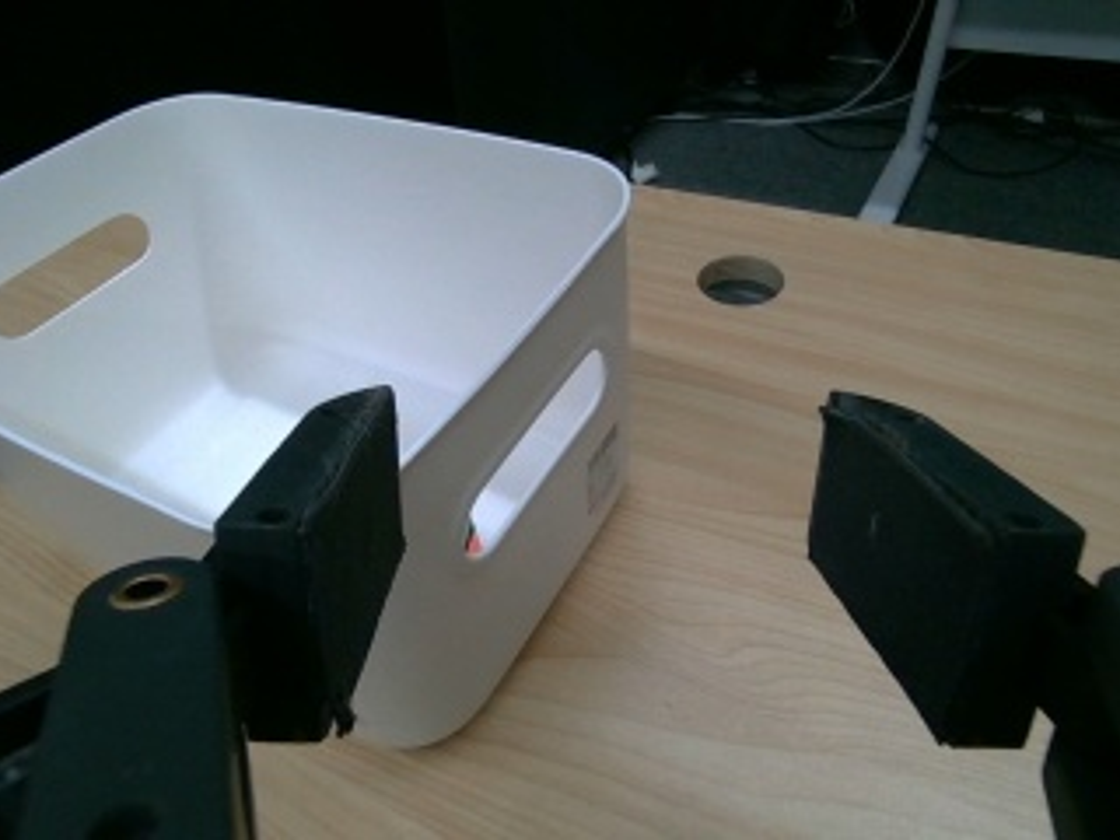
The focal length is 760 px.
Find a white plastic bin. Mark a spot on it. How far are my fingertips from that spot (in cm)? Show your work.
Where the fingertips would meet: pixel (604, 464), depth: about 11.2 cm
White plastic bin: pixel (372, 250), depth: about 36.4 cm
Forward = object depth - fingertip depth = 36.4 - 11.2 = 25.2 cm
Right of the fingertips: about -9.1 cm
Down from the fingertips: about -8.7 cm
Straight-line distance = sqrt(forward^2 + right^2 + down^2) = sqrt(25.2^2 + (-9.1)^2 + (-8.7)^2) = 28.2 cm
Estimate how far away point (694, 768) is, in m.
0.26
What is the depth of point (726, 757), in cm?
26.4
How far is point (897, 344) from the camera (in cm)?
39.7
